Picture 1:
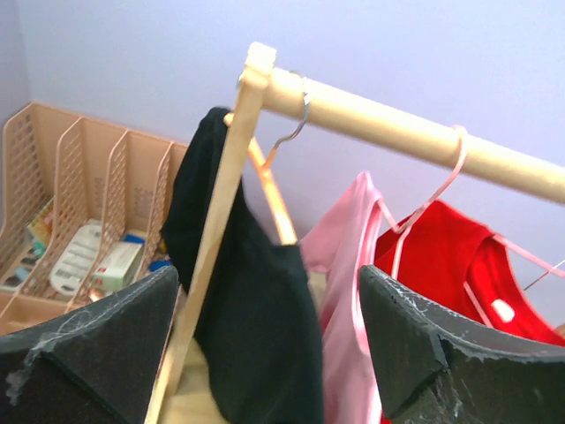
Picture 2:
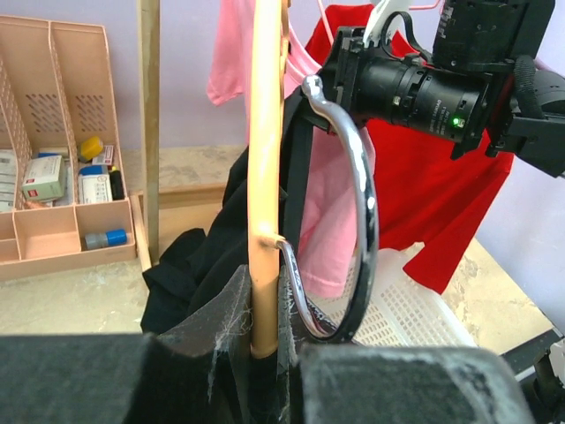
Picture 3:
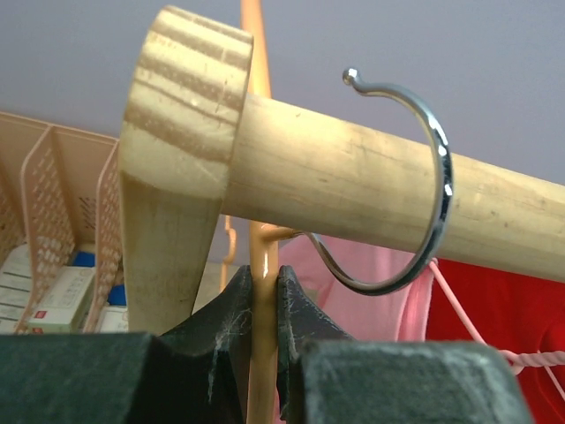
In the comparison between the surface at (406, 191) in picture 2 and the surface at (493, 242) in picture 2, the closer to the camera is the surface at (406, 191) in picture 2.
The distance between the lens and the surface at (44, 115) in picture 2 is 26.5 inches.
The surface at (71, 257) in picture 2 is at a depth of 21.7 inches.
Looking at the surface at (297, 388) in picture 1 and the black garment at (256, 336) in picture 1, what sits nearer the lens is the surface at (297, 388) in picture 1.
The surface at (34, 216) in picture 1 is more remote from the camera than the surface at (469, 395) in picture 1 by 24.2 inches.
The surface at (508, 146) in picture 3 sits 19.6 inches from the camera.
